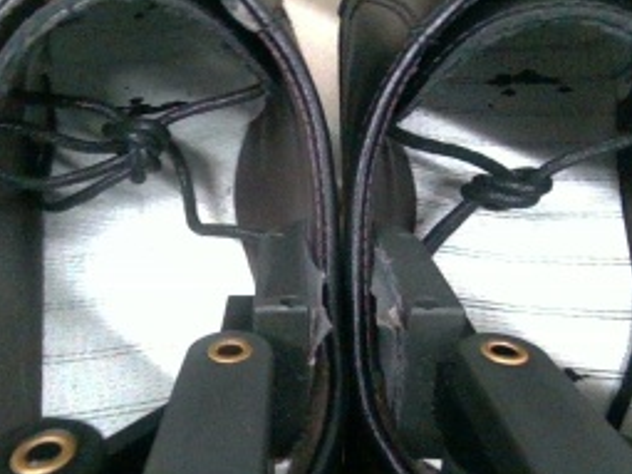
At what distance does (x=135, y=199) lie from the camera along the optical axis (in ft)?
0.669

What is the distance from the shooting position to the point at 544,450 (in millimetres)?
58

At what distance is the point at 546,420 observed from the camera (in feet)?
0.204

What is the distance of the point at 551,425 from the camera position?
6.1 cm

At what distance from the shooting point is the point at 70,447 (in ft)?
0.189

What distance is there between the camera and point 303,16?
0.850 ft
